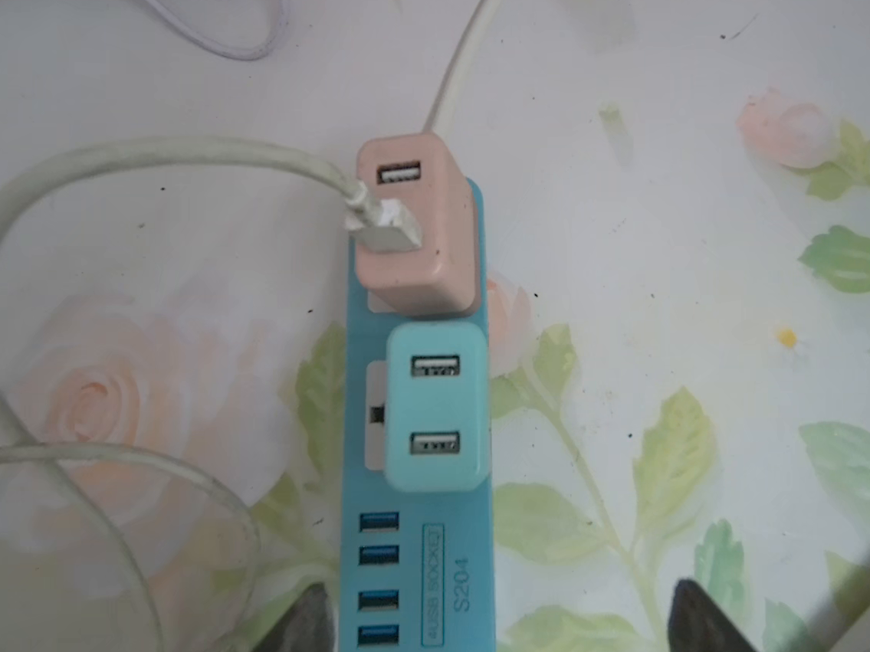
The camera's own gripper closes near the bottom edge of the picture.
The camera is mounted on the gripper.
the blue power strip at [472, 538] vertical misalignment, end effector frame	45 mm down
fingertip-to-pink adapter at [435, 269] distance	77 mm
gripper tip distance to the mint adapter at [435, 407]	50 mm
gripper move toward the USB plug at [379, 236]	31 mm left, 49 mm up, 58 mm forward
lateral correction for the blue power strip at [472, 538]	Left
